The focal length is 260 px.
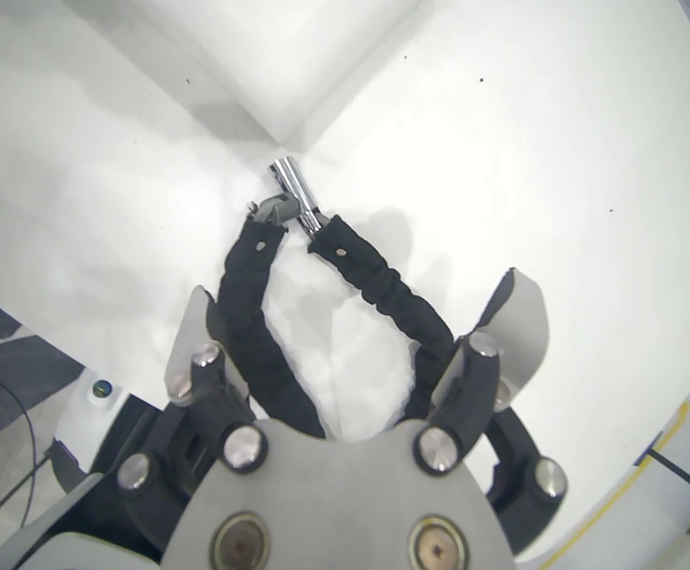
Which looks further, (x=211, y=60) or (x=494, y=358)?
(x=211, y=60)

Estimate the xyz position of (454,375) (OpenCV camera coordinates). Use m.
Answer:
(0.034, 0.032, 0.080)

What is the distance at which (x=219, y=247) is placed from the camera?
178mm

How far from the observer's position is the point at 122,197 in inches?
6.36

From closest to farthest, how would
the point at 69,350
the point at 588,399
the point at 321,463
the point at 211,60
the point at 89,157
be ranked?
the point at 321,463 → the point at 211,60 → the point at 89,157 → the point at 69,350 → the point at 588,399

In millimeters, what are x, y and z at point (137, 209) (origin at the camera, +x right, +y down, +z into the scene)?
(-137, -44, 165)

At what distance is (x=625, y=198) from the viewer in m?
0.22

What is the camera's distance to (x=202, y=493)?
5.2 centimetres

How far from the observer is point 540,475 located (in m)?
0.06

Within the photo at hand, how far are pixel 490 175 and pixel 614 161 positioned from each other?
0.422 ft

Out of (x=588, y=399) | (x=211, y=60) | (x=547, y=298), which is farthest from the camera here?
(x=588, y=399)

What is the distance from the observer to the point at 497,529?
4.5 cm

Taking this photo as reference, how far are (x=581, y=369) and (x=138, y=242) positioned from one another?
1.361 ft

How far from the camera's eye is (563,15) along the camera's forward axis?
0.18 m

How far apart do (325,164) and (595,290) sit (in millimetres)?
277

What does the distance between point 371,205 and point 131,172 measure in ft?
0.53

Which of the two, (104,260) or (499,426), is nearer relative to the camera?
(499,426)

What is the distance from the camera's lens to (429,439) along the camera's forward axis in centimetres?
5.9

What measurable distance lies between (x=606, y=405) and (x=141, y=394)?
47.1 centimetres

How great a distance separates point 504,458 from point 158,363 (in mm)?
220

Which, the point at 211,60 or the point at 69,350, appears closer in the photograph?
the point at 211,60

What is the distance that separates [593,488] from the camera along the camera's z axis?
0.31 metres

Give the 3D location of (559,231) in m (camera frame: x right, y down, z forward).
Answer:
(0.187, -0.038, 0.218)
